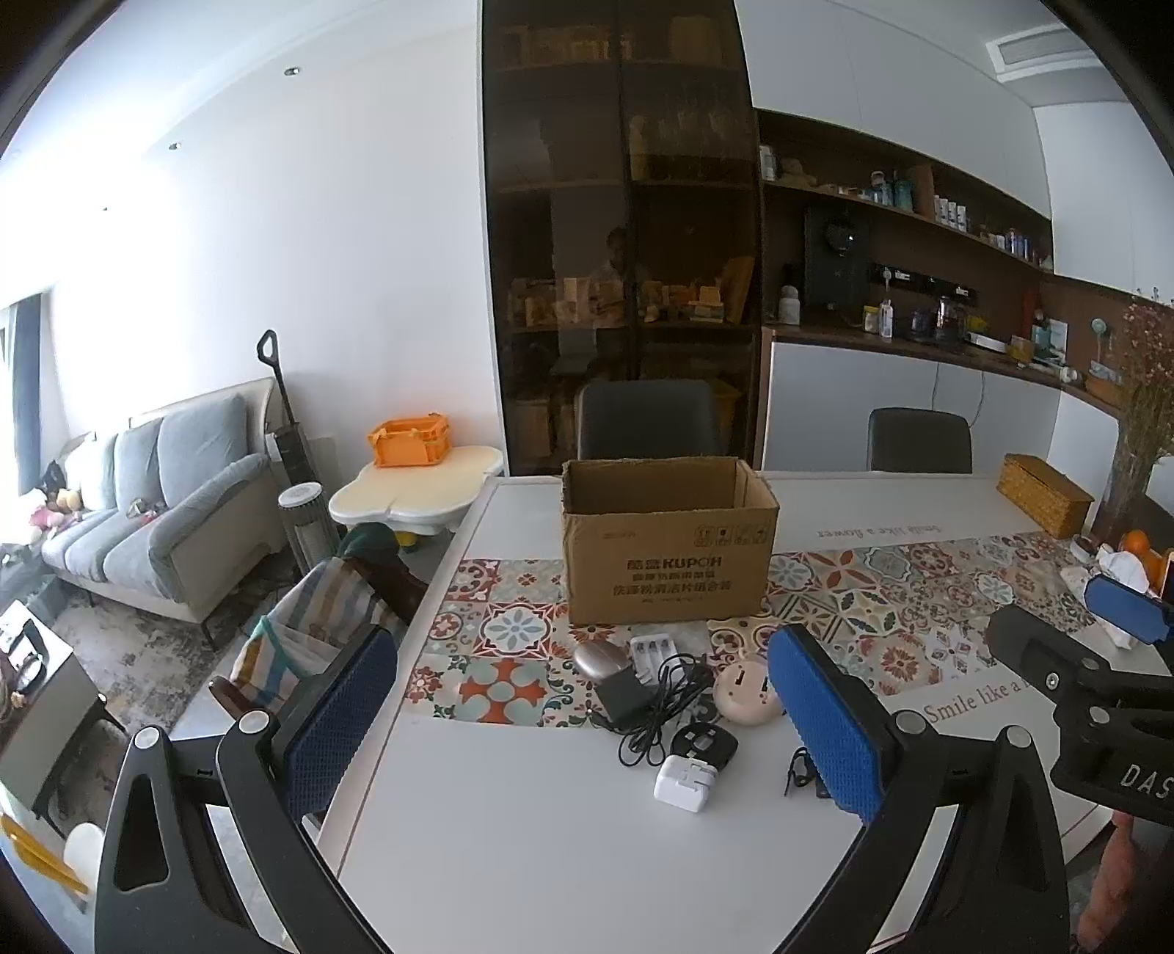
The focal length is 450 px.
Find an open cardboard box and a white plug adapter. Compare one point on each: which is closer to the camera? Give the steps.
Open cardboard box: pixel (668, 557), depth ≈ 46.7 cm
White plug adapter: pixel (686, 784), depth ≈ 28.8 cm
Comparison: 28.8 < 46.7
Closer: white plug adapter
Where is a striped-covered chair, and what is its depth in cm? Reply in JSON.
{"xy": [316, 624], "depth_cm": 47.3}
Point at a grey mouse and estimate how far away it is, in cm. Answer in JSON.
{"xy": [602, 658], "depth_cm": 43.7}
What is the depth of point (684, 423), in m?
1.162
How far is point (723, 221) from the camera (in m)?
1.202
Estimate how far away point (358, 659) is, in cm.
8.8
